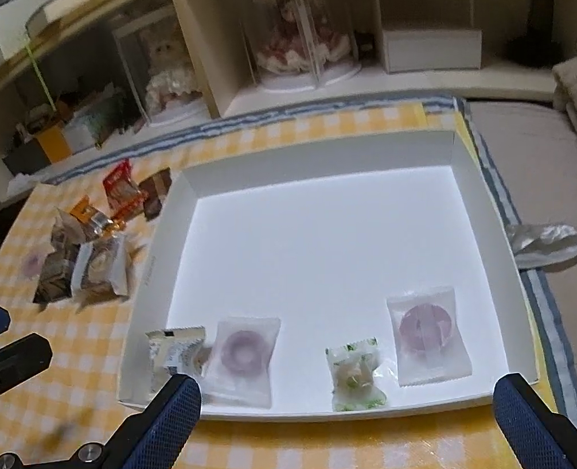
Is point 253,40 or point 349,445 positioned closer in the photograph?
point 349,445

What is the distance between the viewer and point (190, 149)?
1.644 feet

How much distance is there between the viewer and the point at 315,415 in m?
0.204

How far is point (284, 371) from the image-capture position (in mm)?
266

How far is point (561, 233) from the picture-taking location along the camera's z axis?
0.903 feet

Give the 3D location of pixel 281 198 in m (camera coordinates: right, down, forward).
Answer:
(-0.008, -0.040, 0.391)

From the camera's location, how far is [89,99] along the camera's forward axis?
0.722 metres

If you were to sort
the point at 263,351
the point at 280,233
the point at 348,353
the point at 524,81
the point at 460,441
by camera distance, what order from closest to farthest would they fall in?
1. the point at 460,441
2. the point at 348,353
3. the point at 263,351
4. the point at 280,233
5. the point at 524,81

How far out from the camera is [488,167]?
36.4 cm

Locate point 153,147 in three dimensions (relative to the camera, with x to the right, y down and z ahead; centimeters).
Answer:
(-22.5, -14.5, 54.2)

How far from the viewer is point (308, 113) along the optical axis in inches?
18.71

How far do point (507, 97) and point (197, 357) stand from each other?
1.824ft

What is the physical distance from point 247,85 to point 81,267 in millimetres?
439

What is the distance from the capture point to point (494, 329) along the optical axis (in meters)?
0.239

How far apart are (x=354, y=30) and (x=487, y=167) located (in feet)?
1.238

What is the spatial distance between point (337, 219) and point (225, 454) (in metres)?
0.240

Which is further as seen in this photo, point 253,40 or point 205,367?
point 253,40

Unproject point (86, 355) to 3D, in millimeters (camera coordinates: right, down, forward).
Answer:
(-227, 121, 326)

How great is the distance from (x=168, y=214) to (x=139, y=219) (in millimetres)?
100

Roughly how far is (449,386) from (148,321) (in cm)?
26.4

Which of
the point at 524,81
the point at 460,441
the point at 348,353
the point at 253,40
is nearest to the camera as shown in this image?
the point at 460,441

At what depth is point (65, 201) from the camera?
533mm

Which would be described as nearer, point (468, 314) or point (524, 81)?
point (468, 314)
